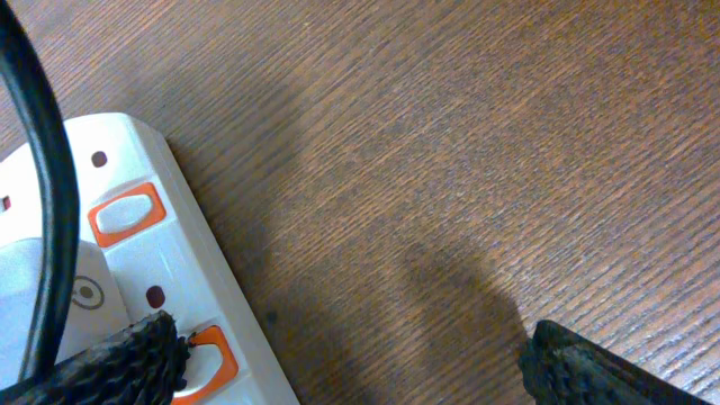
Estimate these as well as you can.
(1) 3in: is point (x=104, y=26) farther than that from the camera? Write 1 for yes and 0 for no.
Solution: 1
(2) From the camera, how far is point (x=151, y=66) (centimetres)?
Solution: about 16.5cm
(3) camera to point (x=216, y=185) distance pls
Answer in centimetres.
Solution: about 13.9cm
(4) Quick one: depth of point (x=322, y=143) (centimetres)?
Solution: about 13.3cm
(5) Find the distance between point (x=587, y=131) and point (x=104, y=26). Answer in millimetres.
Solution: about 219mm
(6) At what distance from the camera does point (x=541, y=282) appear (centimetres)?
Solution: about 10.4cm
